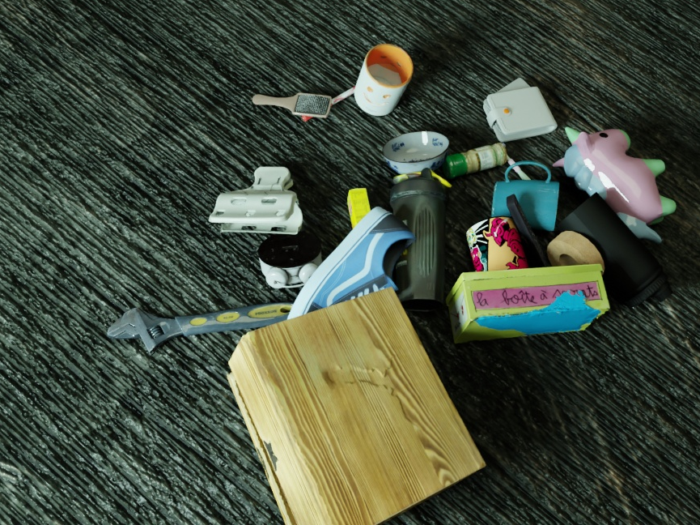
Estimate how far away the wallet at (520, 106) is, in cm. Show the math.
Opposite edges: (517, 78), (545, 134)
Real span across the line of sight ~ 11.2 cm
Span in pixels = sqrt((545 - 517)**2 + (134 - 78)**2) = 63 px
Focal length ~ 740 px
Depth = focal length * real span / span in pixels = 740 * 11.2 / 63 = 131.6 cm
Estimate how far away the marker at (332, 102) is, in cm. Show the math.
Opposite edges: (302, 119), (354, 90)
Real span across the line of sight ~ 10.6 cm
Span in pixels = sqrt((354 - 302)**2 + (119 - 90)**2) = 60 px
Depth = focal length * real span / span in pixels = 740 * 10.6 / 60 = 130.7 cm
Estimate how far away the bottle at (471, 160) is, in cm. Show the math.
Opposite edges: (442, 169), (506, 152)
Real span across the line of sight ~ 11.4 cm
Span in pixels = sqrt((506 - 442)**2 + (169 - 152)**2) = 66 px
Depth = focal length * real span / span in pixels = 740 * 11.4 / 66 = 127.8 cm
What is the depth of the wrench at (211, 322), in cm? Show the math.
Opposite edges: (110, 326), (286, 319)
Real span across the line of sight ~ 25.8 cm
Span in pixels = sqrt((286 - 110)**2 + (326 - 319)**2) = 176 px
Depth = focal length * real span / span in pixels = 740 * 25.8 / 176 = 108.5 cm
